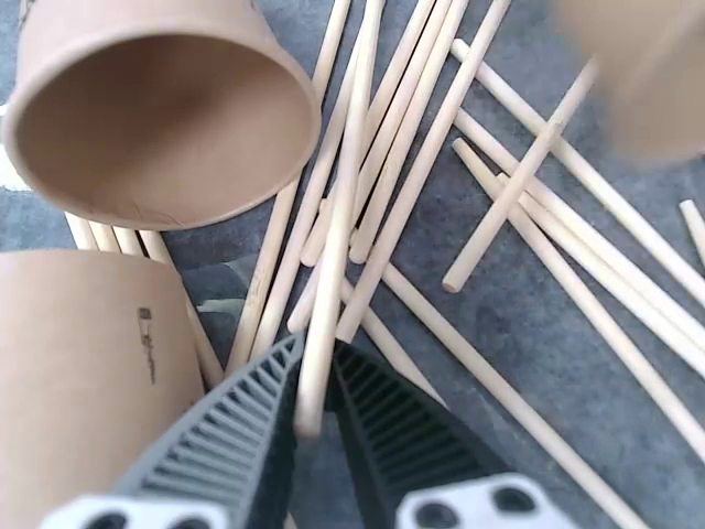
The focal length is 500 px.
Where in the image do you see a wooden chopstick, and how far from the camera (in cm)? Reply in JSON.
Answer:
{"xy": [343, 220], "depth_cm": 11.9}

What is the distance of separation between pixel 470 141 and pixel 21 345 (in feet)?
0.47

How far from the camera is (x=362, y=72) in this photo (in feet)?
0.53

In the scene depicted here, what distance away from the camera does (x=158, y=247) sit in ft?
0.51

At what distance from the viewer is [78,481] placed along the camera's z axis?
82 mm

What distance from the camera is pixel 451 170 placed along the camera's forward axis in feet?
0.56

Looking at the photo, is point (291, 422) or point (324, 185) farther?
point (324, 185)

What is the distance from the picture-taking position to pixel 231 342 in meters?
0.15

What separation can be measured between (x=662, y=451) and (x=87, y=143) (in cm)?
19.2

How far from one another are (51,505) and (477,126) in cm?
15.5

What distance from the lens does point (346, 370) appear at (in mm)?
107

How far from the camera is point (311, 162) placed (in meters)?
0.17

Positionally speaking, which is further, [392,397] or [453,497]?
[392,397]

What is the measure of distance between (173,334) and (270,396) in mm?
32

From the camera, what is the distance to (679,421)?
0.14 meters

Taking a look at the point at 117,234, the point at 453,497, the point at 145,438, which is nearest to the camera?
the point at 453,497

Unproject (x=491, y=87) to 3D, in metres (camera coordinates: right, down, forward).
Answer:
(0.050, -0.063, 0.177)

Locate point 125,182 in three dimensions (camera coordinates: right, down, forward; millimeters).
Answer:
(-69, -26, 153)
